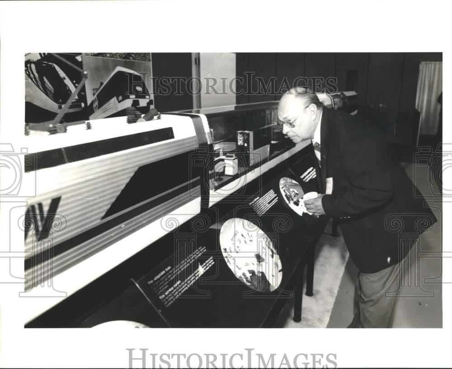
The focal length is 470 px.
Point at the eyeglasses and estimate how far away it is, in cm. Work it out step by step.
Location: (290, 122)
Edge pixels: (280, 126), (308, 106)
Span in the image = √((308 − 280)² + (126 − 106)²) = 34 px
Real span ≈ 14.0 cm
Depth = focal length × real span ÷ span in the image = 470 × 14.0 ÷ 34 = 193.5 cm
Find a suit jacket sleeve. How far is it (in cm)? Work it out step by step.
Location: (361, 174)
Edge pixels: (350, 216), (374, 130)
Span in the image = √((374 − 350)² + (216 − 130)²) = 89 px
Real span ≈ 33.2 cm
Depth = focal length × real span ÷ span in the image = 470 × 33.2 ÷ 89 = 175.3 cm
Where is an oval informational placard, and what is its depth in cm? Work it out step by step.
Location: (250, 255)
Edge pixels: (227, 220), (275, 289)
Span in the image = √((275 − 227)² + (289 − 220)²) = 84 px
Real span ≈ 33.5 cm
Depth = focal length × real span ÷ span in the image = 470 × 33.5 ÷ 84 = 187.4 cm
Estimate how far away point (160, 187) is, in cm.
156.8
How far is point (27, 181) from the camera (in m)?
1.230
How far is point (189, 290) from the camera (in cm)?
162.8
